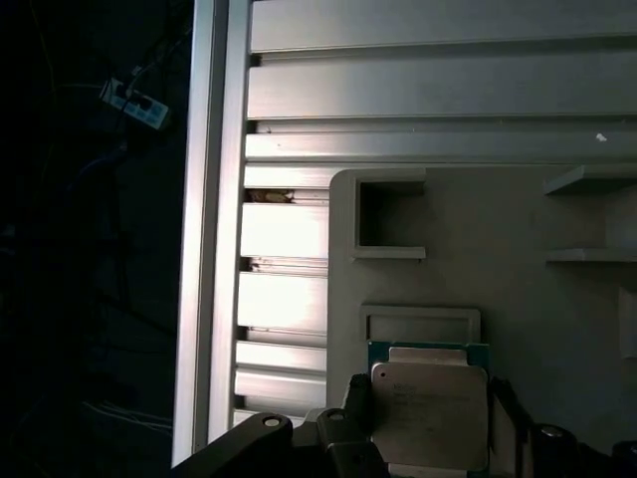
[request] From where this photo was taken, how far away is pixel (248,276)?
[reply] 230mm from the camera.
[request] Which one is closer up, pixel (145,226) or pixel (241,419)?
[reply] Pixel (241,419) is closest.
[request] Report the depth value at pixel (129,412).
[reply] The depth is 1249mm.
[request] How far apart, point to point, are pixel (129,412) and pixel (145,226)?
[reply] Around 597mm, point to point.
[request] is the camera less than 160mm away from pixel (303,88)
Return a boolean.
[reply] False
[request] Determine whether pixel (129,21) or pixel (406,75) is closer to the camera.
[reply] Pixel (406,75), I think.
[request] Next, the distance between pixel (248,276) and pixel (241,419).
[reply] Roughly 82mm.
